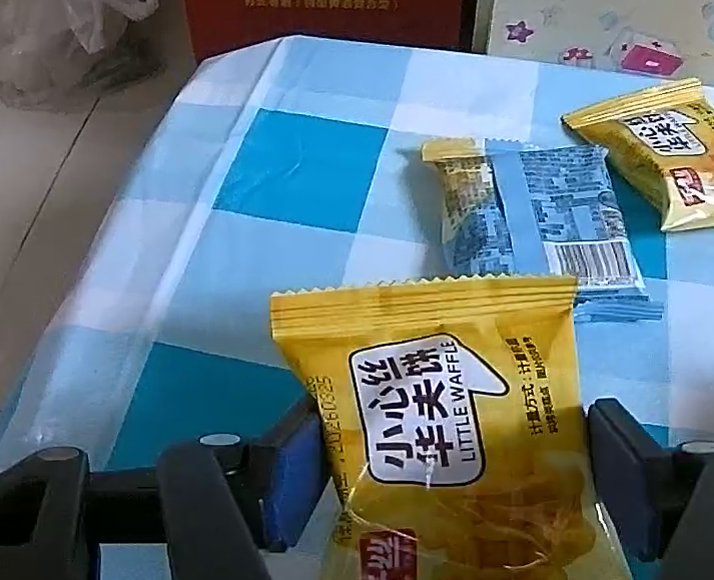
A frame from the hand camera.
> blue packet visible? Yes or no?
Yes.
> depth of pixel (133, 128)
Reply in plain English.
Pixel (133, 128) sits about 70.0cm away.
> Find a plastic bag and give the pixel.
(70, 0)
> Is there a yellow waffle packet in this image? Yes or no?
Yes.
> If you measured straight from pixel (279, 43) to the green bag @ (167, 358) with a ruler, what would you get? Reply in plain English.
No green bag in view, so I can't say.
> Estimate the camera's range to pixel (426, 22). Reply in plain English.
I'd say 51.1cm.
